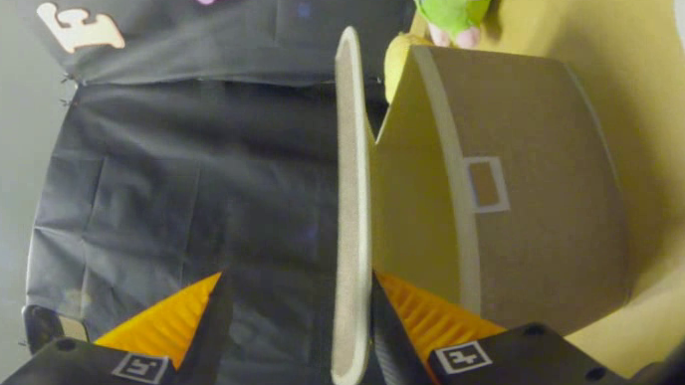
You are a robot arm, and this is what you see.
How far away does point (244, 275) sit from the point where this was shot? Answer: 80.1 centimetres
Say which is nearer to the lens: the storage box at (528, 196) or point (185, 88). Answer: The storage box at (528, 196)
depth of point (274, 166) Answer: 90.5 centimetres
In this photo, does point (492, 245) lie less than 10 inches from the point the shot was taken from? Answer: Yes
